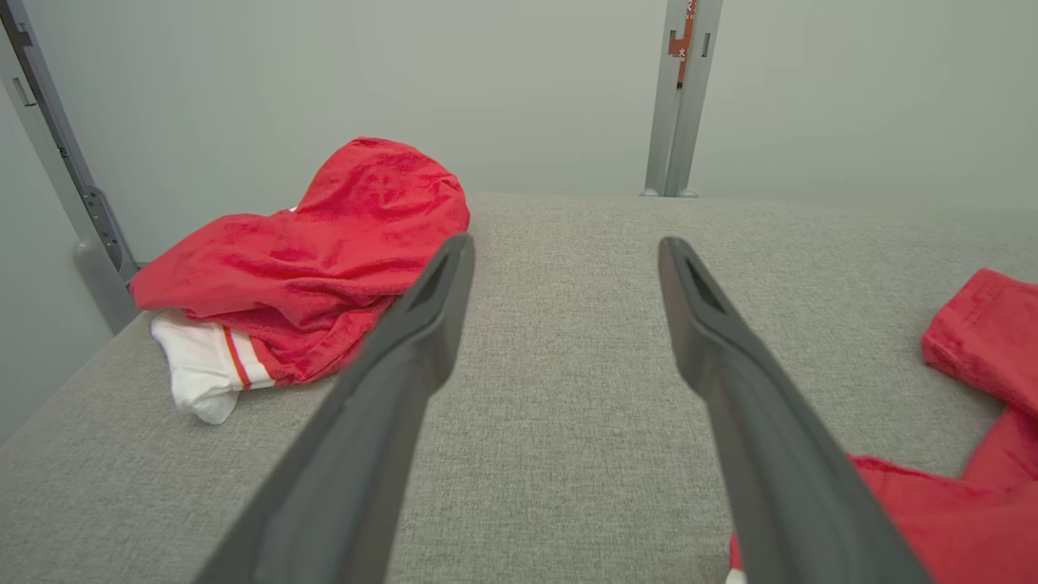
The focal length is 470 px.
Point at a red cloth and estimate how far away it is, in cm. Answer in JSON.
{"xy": [270, 271], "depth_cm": 29.3}
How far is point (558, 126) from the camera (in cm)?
75.9
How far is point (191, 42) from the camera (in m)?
0.687
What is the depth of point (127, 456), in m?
0.221
